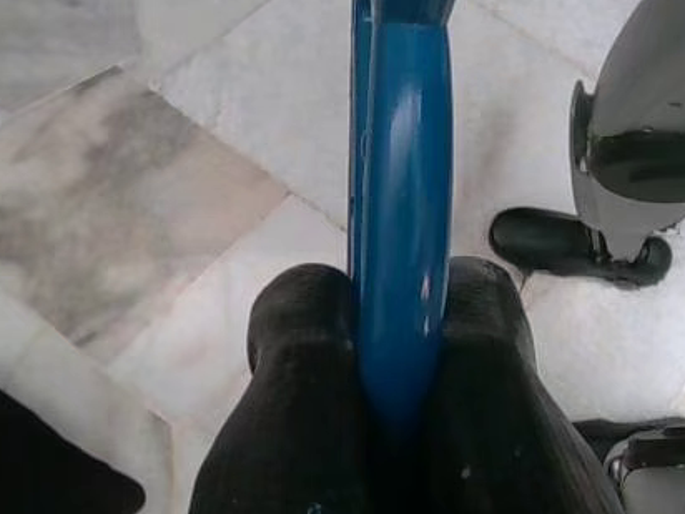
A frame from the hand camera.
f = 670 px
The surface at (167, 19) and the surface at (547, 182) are 504 millimeters apart.
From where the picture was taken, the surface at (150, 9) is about 851 millimeters away.
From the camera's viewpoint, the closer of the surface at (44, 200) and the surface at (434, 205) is the surface at (434, 205).
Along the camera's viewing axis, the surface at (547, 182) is 742 millimeters out.
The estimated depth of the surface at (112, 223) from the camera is 799 millimeters.
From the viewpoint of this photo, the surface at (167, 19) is 845 millimeters away.
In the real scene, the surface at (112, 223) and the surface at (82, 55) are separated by 228 millimeters, point to point.
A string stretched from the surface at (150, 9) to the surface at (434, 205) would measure 875 millimeters.
